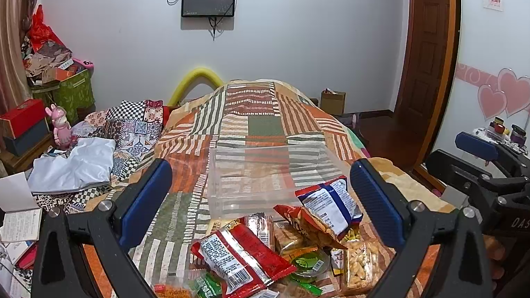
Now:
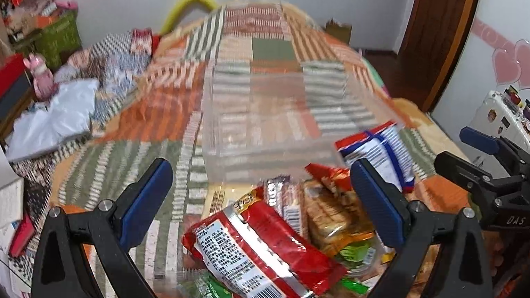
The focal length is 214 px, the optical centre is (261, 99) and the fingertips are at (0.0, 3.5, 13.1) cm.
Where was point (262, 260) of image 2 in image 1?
[240, 256]
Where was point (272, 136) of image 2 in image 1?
[258, 192]
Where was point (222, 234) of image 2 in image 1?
[216, 241]
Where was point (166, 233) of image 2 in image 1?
[179, 250]
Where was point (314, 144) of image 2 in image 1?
[289, 197]
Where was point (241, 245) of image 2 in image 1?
[227, 247]
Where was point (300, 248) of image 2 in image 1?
[264, 251]
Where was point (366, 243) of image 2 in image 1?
[316, 257]
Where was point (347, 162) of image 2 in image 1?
[304, 203]
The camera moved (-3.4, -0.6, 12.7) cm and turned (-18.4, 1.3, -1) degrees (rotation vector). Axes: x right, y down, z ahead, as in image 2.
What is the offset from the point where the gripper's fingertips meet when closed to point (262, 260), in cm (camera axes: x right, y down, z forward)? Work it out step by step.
In image 1: (240, 256)
Lens distortion: too large to triangulate
Depth by eye ≈ 12.2 cm
Right of the camera ≈ 0.1 cm
Down from the camera ≈ 11.6 cm
Offset = (right, down, depth) − fingertips = (0.1, 11.6, 12.2) − (0.0, 3.5, 13.1) = (0.1, 8.1, -0.9) cm
Would the fingertips close on that exact spot? no
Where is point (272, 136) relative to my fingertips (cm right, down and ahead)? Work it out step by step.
In image 1: (258, 192)
Lens distortion: small
Corrected for the turn = (258, 192) rotated by (18.4, -1.3, 1) degrees = (253, 118)
Disparity in x = 253 − 272 = -19 px
Pixels from centre = 253 − 261 = -8 px
Depth = (focal length × move right − pixels from centre × move ahead) / disparity = (214 × (-3.4) − (-8) × 12.7) / (-19) = (-727.6 − (-101.6)) / (-19) = -626 / (-19) = 32.9 cm
Right of the camera = (x − centre x) × depth / focal length = (272 − 261) × 32.9 / 214 = 1.7 cm
Down from the camera = (y − centre y) × depth / focal length = (136 − 99) × 32.9 / 214 = 5.7 cm
Offset = (right, down, depth) − fingertips = (1.7, 5.7, 32.9) − (0.0, 3.5, 13.1) = (1.7, 2.2, 19.8) cm
Would the fingertips close on that exact spot? no
